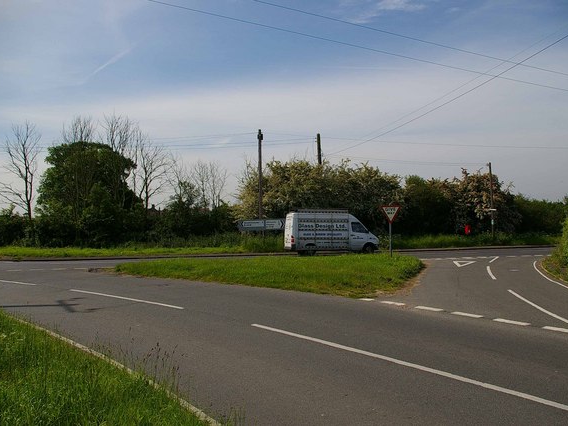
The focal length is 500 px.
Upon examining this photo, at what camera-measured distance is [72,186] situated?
46.5 m

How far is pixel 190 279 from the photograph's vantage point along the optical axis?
18095 millimetres

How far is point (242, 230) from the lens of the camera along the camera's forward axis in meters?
36.7

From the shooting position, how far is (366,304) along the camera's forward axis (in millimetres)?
12082

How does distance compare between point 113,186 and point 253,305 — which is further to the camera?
point 113,186

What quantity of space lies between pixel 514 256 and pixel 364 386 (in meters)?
28.6

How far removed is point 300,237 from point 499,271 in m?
12.0

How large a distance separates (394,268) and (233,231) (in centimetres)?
2599

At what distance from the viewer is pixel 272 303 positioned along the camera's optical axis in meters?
12.2

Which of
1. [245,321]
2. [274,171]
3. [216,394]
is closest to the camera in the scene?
[216,394]

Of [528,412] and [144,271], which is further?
[144,271]

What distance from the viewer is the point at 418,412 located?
197 inches

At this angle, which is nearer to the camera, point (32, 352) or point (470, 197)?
point (32, 352)

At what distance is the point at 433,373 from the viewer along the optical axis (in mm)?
6310

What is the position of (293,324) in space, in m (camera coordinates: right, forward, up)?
(0.18, 9.53, -2.12)

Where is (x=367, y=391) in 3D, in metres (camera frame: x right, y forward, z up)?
(0.94, 5.64, -2.01)

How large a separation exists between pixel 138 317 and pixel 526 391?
291 inches

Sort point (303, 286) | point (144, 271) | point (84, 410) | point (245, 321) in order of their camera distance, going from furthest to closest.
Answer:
point (144, 271) > point (303, 286) > point (245, 321) > point (84, 410)

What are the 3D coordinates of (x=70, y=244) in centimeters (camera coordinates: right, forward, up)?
(-1705, 4040, -252)

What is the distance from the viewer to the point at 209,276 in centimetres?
1802

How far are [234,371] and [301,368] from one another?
872mm

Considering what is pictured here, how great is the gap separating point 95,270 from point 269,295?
11.5 meters

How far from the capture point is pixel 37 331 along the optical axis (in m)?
7.85
